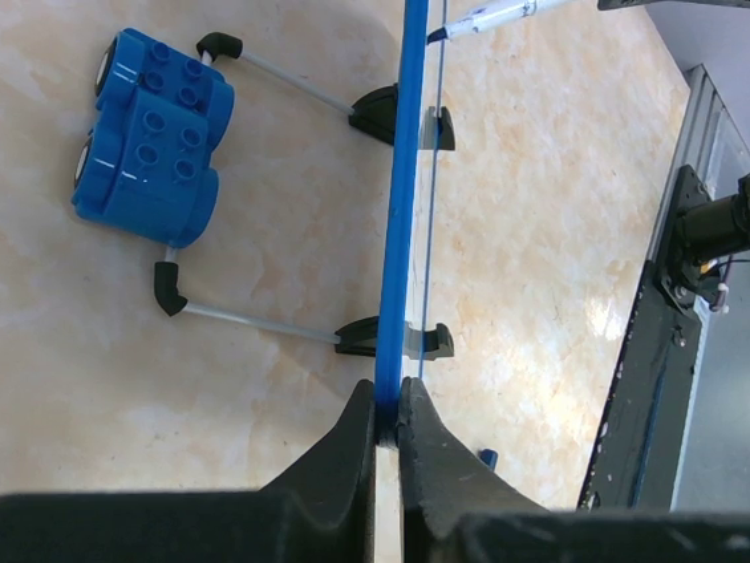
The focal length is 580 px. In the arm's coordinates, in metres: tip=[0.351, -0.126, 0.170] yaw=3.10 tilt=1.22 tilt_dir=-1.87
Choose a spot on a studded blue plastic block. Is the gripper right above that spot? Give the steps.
Studded blue plastic block: at (148, 186)
Where the gripper would land: (195, 429)
Error right in the image ≈ -0.043 m
Error up in the image ≈ 0.098 m
Image right, in the arm's axes = (cos(yaw), sin(yaw)) = (cos(3.10), sin(3.10)) = (-0.999, 0.042)
Image up, in the arm's axes = (-sin(yaw), cos(yaw)) = (-0.042, -0.999)
Move = error right × image right + error up × image up = -0.043 × (-0.999, 0.042) + 0.098 × (-0.042, -0.999) = (0.039, -0.100) m
Target = tip + move = (0.351, -0.126) + (0.039, -0.100) = (0.390, -0.226) m
Distance to move = √(0.039² + (-0.100)²) = 0.107 m
Lined up (within 0.02 m)? 0.107 ≥ 0.02, so no
